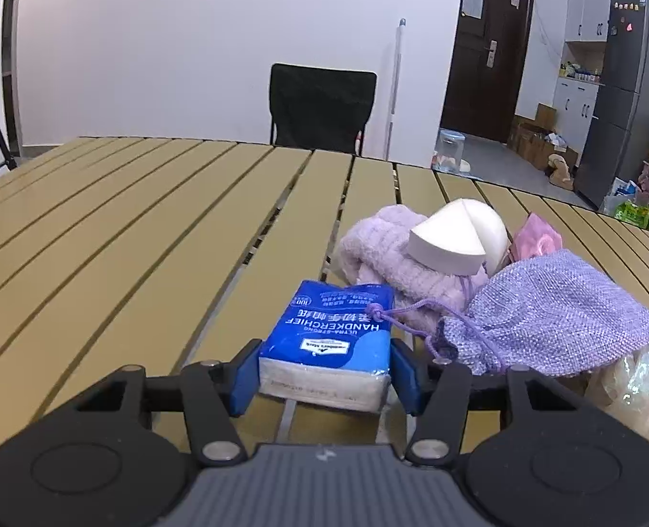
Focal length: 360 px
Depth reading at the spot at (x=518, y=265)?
about 18.2 cm
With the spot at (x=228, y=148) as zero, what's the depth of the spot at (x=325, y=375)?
about -37.1 cm
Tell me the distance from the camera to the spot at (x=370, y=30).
about 135.8 cm
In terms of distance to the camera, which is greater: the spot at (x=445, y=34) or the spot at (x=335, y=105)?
the spot at (x=445, y=34)
